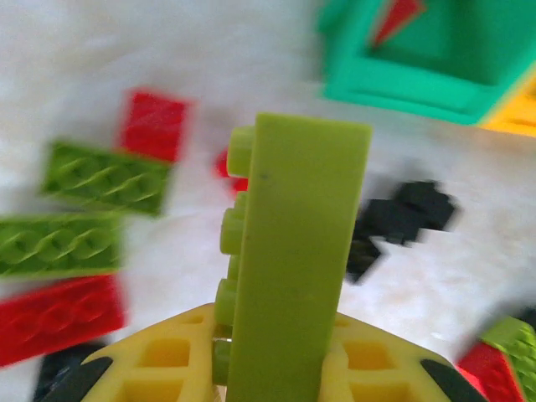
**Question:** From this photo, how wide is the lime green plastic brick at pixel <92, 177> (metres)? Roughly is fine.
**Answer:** 0.03 metres

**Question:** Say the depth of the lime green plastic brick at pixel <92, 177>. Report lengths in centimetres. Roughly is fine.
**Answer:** 17 centimetres

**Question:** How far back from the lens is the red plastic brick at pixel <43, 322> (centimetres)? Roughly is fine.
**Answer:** 17 centimetres

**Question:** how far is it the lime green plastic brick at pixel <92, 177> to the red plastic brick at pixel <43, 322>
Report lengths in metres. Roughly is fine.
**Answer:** 0.08 metres

